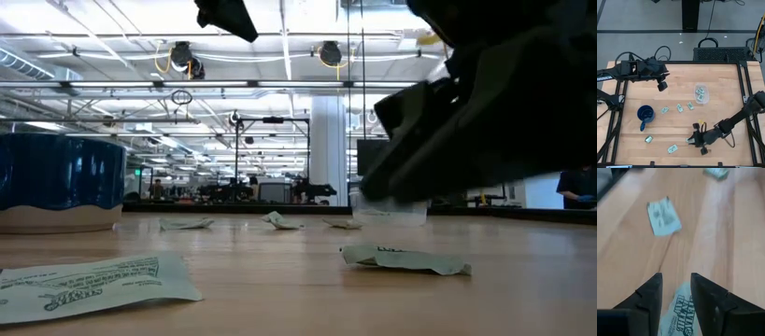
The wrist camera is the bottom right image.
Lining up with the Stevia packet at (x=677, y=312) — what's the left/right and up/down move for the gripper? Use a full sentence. To aim the arm at the Stevia packet at (x=677, y=312), jog it 0.1 inches right and 1.3 inches down.
